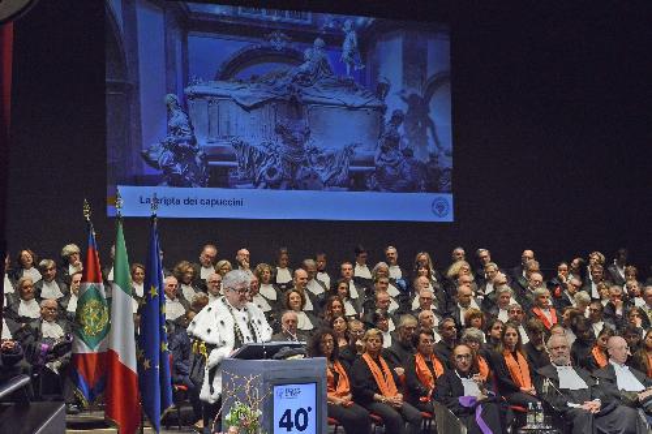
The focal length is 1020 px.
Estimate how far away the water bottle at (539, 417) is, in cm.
783.4
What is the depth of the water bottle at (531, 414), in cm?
796.3
